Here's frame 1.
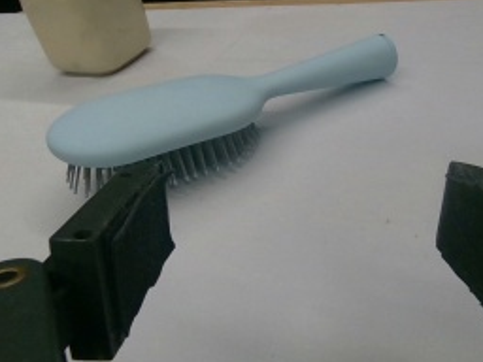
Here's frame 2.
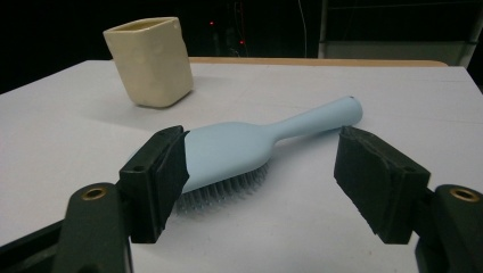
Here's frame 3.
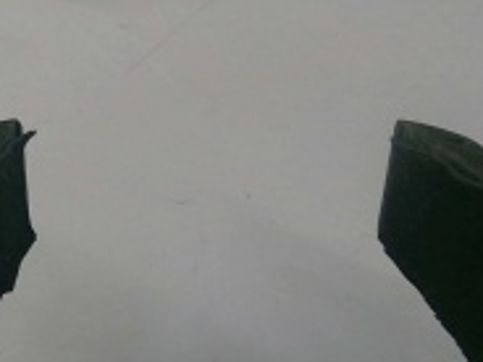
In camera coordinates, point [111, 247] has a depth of 6.6 in.
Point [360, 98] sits 8.8 in from the camera.
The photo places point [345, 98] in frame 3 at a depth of 8.8 in.
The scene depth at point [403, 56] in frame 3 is 9.6 in.
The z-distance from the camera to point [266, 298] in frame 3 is 6.3 in.
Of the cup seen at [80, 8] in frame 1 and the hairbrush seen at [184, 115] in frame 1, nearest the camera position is the hairbrush.
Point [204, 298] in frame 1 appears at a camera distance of 6.7 in.
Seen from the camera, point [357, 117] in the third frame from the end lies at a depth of 10.0 in.
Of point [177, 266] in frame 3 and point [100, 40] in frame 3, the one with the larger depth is point [100, 40] in frame 3.
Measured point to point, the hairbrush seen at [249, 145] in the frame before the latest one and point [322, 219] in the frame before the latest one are 2.9 in apart.
